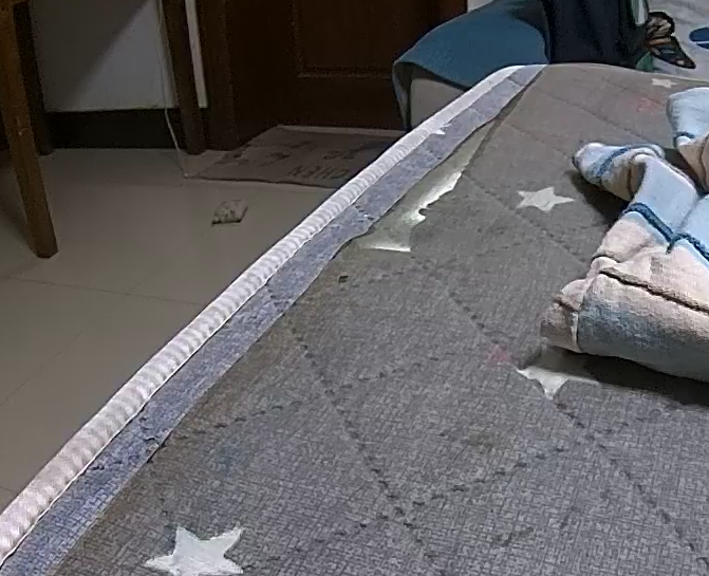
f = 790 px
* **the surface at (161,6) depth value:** 236 centimeters
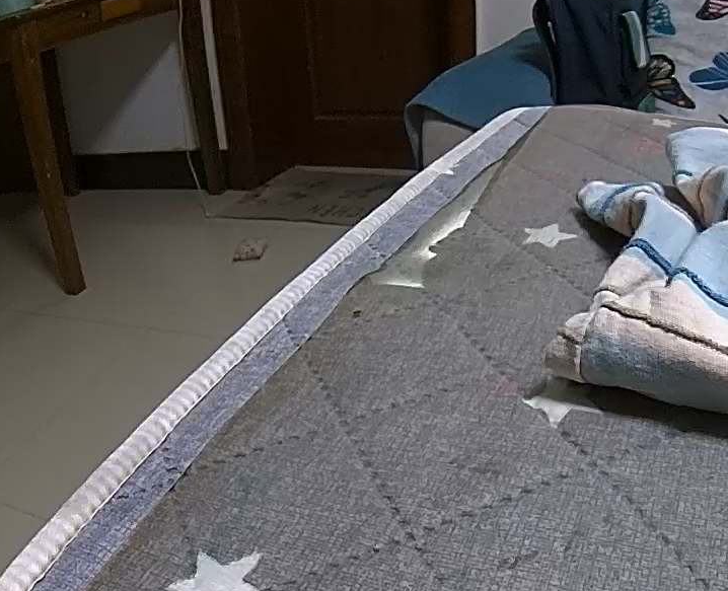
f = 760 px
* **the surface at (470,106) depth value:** 122 centimeters
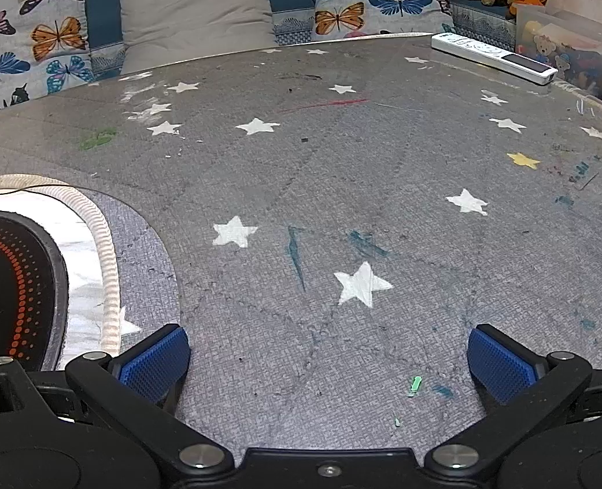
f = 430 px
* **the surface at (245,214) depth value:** 21 centimeters
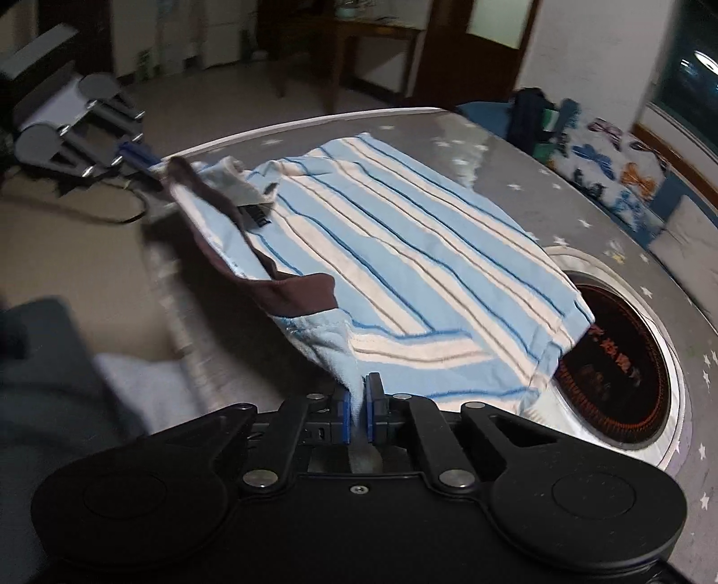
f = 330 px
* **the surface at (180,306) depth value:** 27 centimeters
